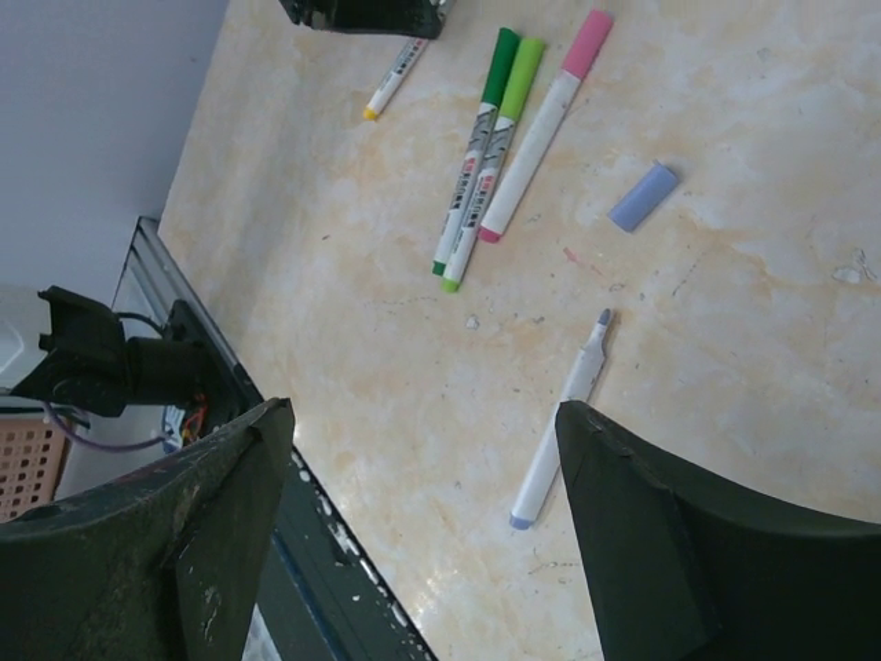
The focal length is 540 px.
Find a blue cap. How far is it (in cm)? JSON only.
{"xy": [653, 189], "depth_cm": 23.1}
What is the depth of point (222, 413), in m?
0.475
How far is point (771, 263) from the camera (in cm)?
20.4
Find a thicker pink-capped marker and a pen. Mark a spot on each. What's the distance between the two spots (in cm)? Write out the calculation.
Thicker pink-capped marker: at (595, 30), depth: about 25.9 cm
Pen: at (505, 44), depth: about 29.4 cm
Difference in the image plane: about 4.1 cm
Depth difference = 29.4 - 25.9 = 3.5 cm
Straight-line distance = sqrt(difference in the image plane^2 + depth difference^2) = sqrt(4.1^2 + 3.5^2) = 5.4 cm
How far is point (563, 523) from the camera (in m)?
0.252
